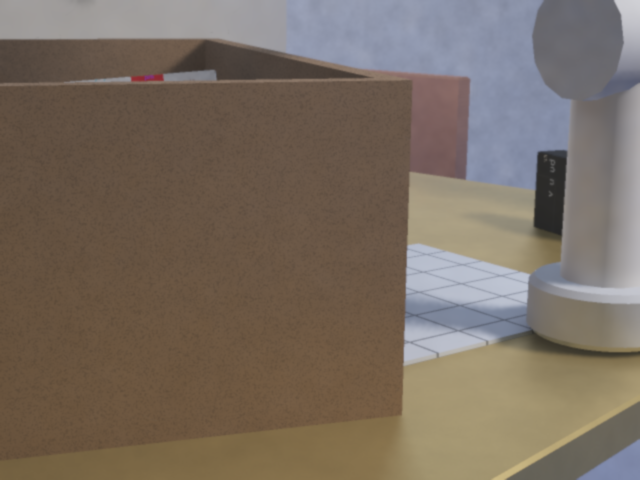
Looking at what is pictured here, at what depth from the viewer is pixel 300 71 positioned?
66.3 centimetres

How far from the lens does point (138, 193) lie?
0.511 metres

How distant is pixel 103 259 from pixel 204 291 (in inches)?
1.97

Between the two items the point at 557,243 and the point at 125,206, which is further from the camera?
the point at 557,243

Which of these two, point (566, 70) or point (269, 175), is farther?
point (566, 70)

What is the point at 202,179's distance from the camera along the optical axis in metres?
0.519

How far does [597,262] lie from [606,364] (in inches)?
2.46

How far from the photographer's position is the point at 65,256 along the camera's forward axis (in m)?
0.507

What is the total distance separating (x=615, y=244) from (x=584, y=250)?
0.061 ft

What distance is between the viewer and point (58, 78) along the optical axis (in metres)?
0.865

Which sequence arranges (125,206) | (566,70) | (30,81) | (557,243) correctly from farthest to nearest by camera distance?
1. (557,243)
2. (30,81)
3. (566,70)
4. (125,206)

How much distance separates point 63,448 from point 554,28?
14.47 inches

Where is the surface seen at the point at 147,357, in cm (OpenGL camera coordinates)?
(-8.0, -5.5, -52.9)

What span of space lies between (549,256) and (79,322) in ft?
1.654

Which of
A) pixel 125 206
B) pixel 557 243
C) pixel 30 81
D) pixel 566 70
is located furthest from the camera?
pixel 557 243

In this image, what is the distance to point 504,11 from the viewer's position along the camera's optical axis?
11.592 feet

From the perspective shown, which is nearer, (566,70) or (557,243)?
(566,70)

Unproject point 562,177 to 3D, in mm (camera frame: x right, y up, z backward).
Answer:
(212, 55, -990)

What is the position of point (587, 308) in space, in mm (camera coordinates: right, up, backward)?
(158, -40, -669)

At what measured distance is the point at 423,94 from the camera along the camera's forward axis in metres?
2.079

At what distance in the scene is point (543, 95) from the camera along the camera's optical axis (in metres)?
3.619

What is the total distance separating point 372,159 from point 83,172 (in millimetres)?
137

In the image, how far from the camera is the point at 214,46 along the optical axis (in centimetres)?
86.6
